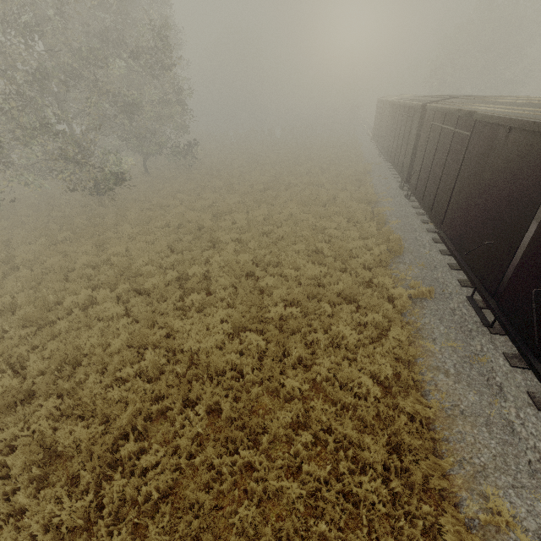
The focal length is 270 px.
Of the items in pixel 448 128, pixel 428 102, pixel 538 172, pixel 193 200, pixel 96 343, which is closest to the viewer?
pixel 538 172

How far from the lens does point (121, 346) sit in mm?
7484

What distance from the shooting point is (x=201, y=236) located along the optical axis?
12797 mm

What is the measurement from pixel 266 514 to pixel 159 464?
222 centimetres

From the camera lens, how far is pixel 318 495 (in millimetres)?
4727

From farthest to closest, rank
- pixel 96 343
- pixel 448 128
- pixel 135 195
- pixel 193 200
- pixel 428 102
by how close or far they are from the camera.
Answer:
pixel 135 195
pixel 193 200
pixel 428 102
pixel 448 128
pixel 96 343

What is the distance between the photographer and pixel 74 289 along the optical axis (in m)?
9.80

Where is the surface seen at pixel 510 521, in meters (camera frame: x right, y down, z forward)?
(3.52, 3.68, 3.96)

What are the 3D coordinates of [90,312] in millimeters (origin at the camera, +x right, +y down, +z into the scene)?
(-5836, 1360, 8789)

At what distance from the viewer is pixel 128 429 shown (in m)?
5.72

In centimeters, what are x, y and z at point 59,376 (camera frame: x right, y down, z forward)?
(-545, 274, 699)

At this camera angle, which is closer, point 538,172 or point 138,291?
point 538,172

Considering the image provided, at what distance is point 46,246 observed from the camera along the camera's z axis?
1302 cm

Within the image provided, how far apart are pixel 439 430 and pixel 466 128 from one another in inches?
330

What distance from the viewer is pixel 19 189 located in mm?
21812

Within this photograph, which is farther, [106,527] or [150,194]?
[150,194]

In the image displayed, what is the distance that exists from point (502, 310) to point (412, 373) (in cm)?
233

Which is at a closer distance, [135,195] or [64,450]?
[64,450]

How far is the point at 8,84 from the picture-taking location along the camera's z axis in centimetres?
1145

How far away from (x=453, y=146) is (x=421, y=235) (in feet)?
13.0

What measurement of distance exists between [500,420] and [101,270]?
13.1m

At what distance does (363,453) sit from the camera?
16.2 ft
